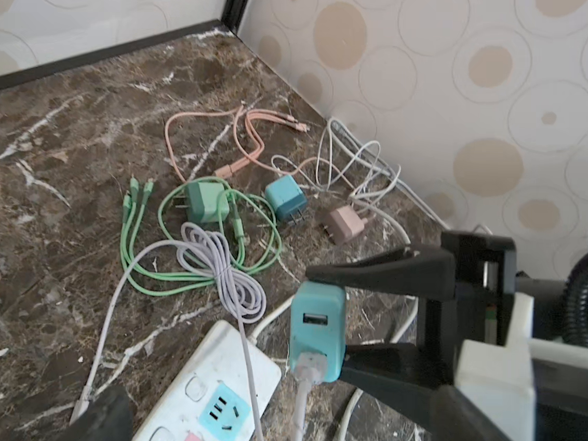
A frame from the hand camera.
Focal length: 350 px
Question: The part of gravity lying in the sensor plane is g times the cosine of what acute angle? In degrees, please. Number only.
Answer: 48

